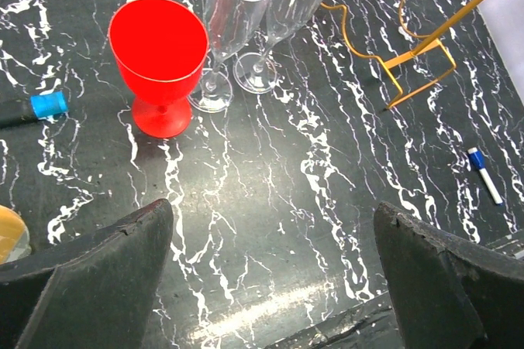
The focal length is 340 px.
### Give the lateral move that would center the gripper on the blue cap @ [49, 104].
26.3 cm left

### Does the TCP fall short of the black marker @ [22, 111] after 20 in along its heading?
no

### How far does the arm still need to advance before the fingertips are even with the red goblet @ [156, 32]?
22.7 cm

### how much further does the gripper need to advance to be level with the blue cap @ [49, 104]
22.0 cm

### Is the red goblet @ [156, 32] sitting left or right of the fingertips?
left

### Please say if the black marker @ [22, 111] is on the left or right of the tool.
left

